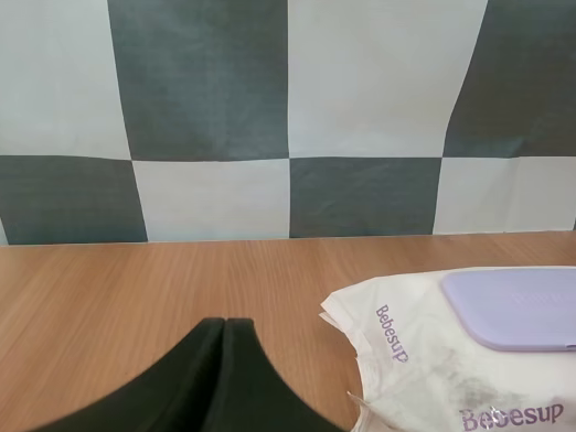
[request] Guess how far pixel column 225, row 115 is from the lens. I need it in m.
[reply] About 0.406 meters.
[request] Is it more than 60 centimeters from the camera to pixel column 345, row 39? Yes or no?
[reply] No.
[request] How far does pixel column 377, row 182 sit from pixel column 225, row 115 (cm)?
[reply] About 16.8 centimeters.
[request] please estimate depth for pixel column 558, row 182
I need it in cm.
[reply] About 45.1 centimeters.
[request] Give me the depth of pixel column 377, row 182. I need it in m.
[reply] About 0.447 meters.
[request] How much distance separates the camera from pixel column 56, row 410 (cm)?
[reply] About 26.6 centimeters.
